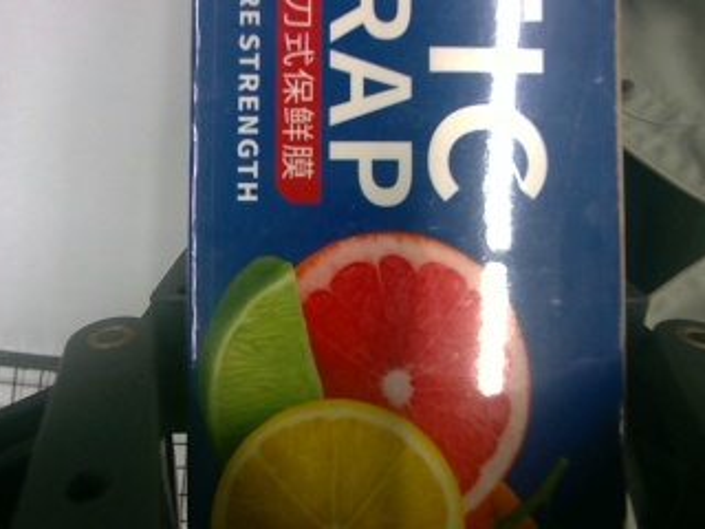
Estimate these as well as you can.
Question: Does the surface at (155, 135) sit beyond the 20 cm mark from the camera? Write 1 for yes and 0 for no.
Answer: 1

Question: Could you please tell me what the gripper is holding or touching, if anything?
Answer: The gripper appears to be holding a blue box of plastic wrap.

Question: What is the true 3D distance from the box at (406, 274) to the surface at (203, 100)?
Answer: 3.0 cm

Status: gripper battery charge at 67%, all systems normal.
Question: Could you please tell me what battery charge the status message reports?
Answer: The reported battery charge is 67%.

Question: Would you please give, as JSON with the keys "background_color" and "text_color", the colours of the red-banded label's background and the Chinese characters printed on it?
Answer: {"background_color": "red", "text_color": "white"}

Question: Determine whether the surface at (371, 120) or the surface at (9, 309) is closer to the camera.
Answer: the surface at (371, 120)

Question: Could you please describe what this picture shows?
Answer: A blue box printed with white lettering and pictures of cut citrus fruit is seen close up between the dark jaws of a gripper, against a pale background.

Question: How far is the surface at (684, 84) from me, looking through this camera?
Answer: 31.4 cm

